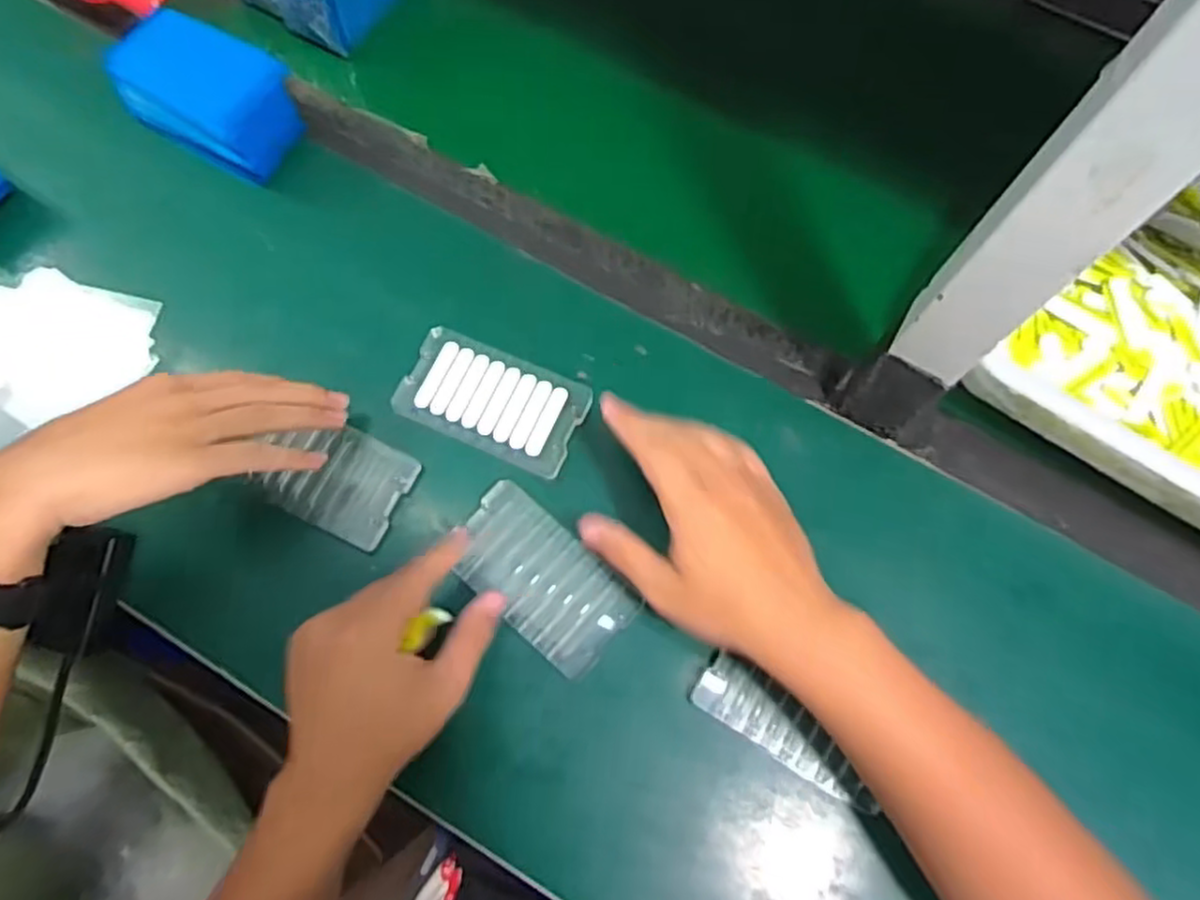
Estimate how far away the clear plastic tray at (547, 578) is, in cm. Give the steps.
Opposite edges: (471, 515), (608, 641)
Real size: about 11.8 cm
Size in the image = sqrt((608 - 471)^2 + (641 - 515)^2) = 186 px
Focal length: about 740 px
Distance from the camera = focal length * real size / size in the image = 740 * 11.8 / 186 = 46.9 cm
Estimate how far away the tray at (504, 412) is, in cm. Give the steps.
Opposite edges: (400, 380), (567, 454)
Real size: about 12.4 cm
Size in the image = sqrt((567 - 400)^2 + (454 - 380)^2) = 183 px
Distance from the camera = focal length * real size / size in the image = 740 * 12.4 / 183 = 50.1 cm
